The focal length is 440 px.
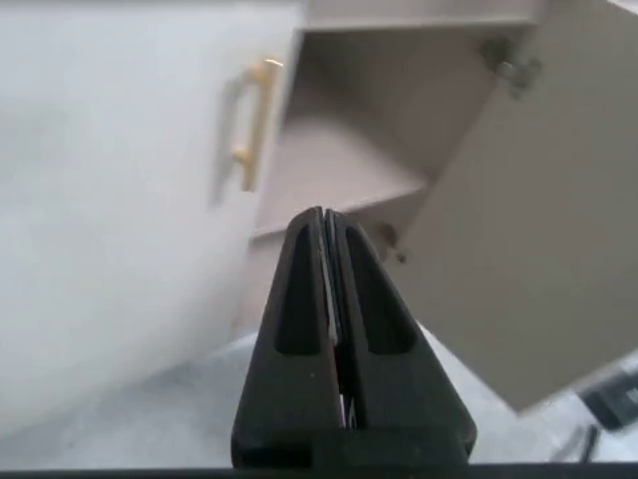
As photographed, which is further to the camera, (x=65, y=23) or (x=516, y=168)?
(x=516, y=168)

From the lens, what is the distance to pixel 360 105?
89.7cm

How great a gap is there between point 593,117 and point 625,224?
14.6 centimetres

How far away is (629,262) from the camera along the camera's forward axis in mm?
602

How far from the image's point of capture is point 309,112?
0.84 metres

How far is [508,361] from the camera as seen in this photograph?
0.81 m

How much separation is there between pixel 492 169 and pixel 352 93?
0.35 meters

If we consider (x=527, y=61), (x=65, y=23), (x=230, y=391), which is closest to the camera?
(x=65, y=23)

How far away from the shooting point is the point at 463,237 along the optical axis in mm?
783

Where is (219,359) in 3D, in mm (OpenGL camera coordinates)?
(-204, -245, -868)

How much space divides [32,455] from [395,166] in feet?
2.59

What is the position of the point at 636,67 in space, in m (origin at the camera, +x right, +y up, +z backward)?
(0.372, 0.203, -0.529)

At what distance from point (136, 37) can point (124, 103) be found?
5.0 cm

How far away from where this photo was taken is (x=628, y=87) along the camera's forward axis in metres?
0.54

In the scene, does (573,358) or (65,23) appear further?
(573,358)

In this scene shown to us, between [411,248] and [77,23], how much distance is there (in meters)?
0.73

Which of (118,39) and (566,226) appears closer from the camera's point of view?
(118,39)

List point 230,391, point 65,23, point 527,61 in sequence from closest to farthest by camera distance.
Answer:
point 65,23
point 527,61
point 230,391

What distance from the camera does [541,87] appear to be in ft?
1.99

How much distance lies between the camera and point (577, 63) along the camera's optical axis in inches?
22.39

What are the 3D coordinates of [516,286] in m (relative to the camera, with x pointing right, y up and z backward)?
(0.328, -0.079, -0.740)

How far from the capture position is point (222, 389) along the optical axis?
841mm

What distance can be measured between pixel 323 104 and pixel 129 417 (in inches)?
27.47
